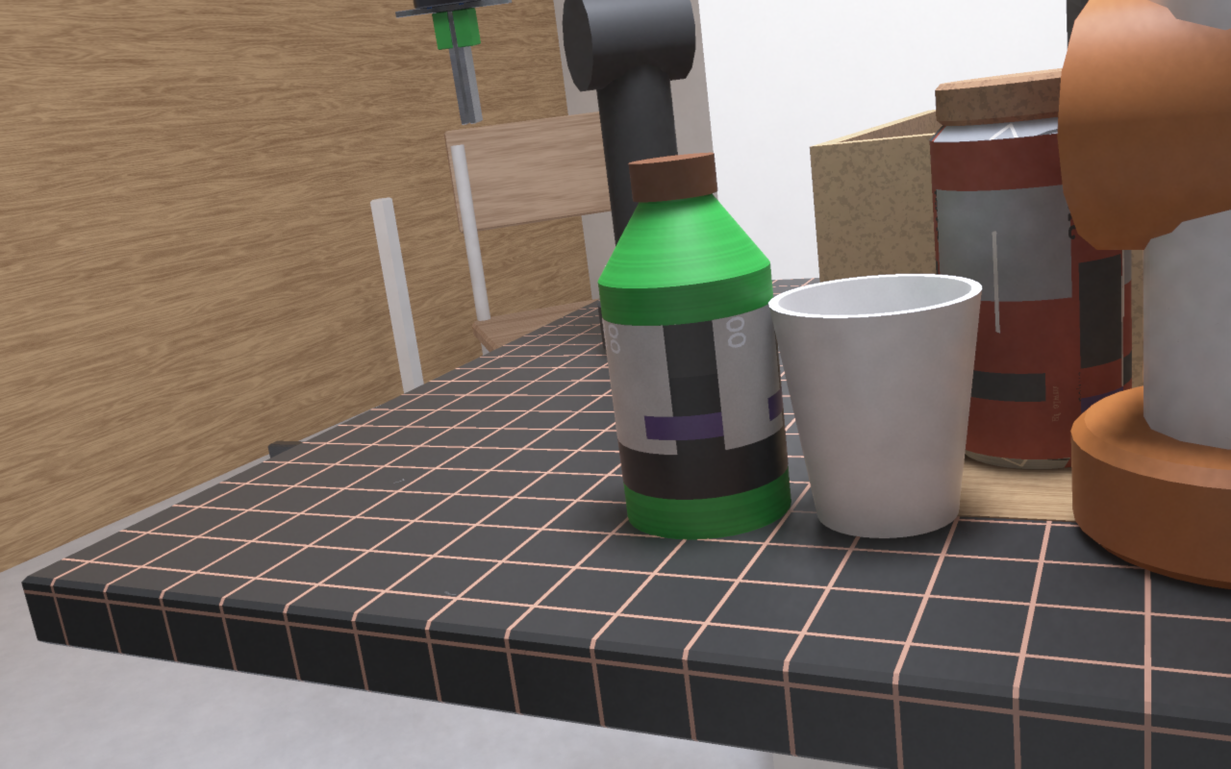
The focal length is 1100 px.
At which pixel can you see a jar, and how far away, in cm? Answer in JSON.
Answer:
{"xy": [1024, 271], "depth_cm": 38.4}

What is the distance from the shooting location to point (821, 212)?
1.662ft

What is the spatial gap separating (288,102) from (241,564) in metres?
3.08

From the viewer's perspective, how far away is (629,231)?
0.38m

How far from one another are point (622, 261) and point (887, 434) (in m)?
0.11

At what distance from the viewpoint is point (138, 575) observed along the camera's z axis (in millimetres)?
417

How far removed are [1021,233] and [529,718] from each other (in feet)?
4.56

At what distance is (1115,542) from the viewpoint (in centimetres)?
32.4

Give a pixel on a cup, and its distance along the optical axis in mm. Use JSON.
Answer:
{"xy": [881, 396], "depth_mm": 345}

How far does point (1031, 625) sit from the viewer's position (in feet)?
0.98

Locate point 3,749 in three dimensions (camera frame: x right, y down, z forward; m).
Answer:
(-0.967, 0.576, 1.732)

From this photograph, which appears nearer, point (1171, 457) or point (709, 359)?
point (1171, 457)

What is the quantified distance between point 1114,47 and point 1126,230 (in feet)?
0.17

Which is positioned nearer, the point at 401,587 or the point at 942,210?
the point at 401,587

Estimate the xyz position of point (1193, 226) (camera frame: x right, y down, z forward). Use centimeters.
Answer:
(15.9, -4.4, 30.2)

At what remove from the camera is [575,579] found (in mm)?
365

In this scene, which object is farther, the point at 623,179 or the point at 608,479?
the point at 623,179

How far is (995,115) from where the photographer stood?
377 mm

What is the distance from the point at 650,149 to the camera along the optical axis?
0.64m
